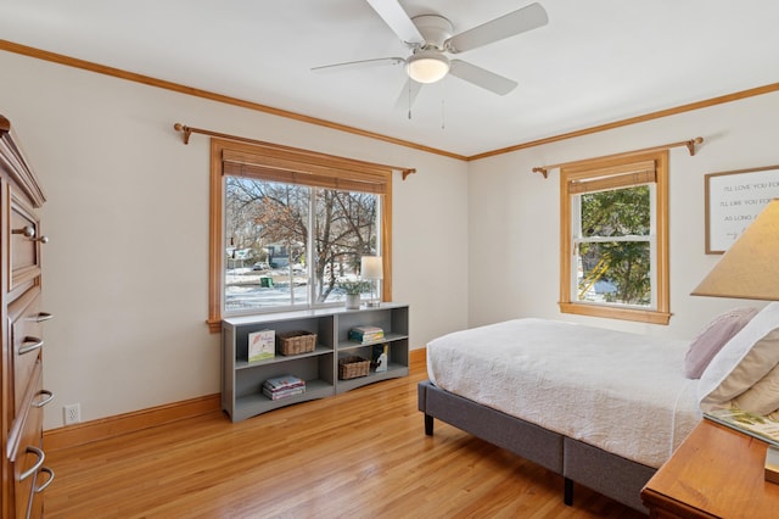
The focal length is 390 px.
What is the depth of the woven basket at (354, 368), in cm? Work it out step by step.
Edge pixels: (338, 368), (370, 368)
Real span ≈ 30.0 cm
Apparent span = 370 - 338 = 32 px
Distance = focal length · real span / apparent span = 390 · 30.0 / 32 = 365.6 cm
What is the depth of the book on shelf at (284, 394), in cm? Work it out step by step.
Edge pixels: (263, 394), (306, 390)
Real span ≈ 35.3 cm
Apparent span = √((306 - 263)² + (394 - 390)²) = 43 px
Distance = focal length · real span / apparent span = 390 · 35.3 / 43 = 320.2 cm
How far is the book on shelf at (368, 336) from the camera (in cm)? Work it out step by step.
Edge pixels: (348, 335), (384, 334)
Real span ≈ 35.3 cm
Apparent span = √((384 - 348)² + (335 - 334)²) = 36 px
Distance = focal length · real span / apparent span = 390 · 35.3 / 36 = 382.4 cm
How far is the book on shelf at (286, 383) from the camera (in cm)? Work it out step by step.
Edge pixels: (262, 387), (304, 381)
Real span ≈ 35.2 cm
Apparent span = √((304 - 262)² + (387 - 381)²) = 42 px
Distance = focal length · real span / apparent span = 390 · 35.2 / 42 = 326.9 cm
